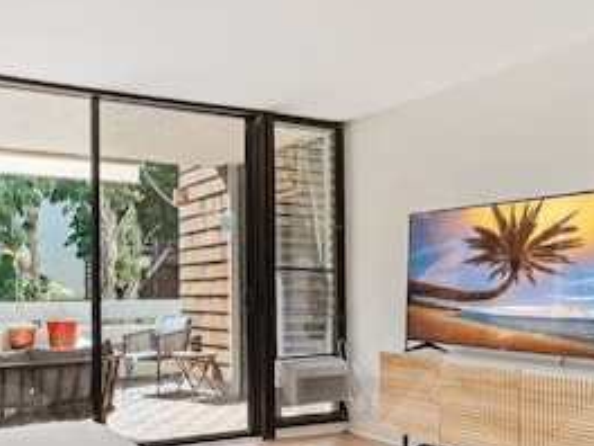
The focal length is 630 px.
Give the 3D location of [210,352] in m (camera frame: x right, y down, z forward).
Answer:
(-0.80, 1.16, 5.49)

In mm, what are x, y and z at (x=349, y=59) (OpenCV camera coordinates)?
(260, -929, 3928)

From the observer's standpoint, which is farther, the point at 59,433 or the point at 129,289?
the point at 129,289

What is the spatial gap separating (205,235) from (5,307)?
1865mm

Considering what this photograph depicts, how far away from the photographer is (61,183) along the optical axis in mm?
4538

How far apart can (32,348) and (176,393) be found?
209cm

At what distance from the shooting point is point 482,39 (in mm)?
3767

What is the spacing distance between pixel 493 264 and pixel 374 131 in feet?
5.29

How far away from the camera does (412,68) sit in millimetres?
4172

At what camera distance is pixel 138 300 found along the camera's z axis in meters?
5.22

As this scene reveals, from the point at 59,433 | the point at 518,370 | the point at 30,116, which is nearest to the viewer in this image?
the point at 59,433

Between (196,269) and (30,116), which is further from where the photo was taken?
(196,269)

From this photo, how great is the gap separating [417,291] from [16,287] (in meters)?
2.79

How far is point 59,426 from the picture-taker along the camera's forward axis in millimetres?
2988

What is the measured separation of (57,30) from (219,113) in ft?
5.83

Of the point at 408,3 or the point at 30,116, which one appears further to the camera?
the point at 30,116

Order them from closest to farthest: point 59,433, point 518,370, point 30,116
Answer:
point 59,433
point 518,370
point 30,116

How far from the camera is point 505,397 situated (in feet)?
11.8

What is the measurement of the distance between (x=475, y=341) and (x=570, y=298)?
2.04ft

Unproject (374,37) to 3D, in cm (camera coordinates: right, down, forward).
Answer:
(36, -96, 361)

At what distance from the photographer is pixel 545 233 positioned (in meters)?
3.72

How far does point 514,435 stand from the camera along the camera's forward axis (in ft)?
11.6

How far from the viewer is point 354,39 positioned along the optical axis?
3.62 meters
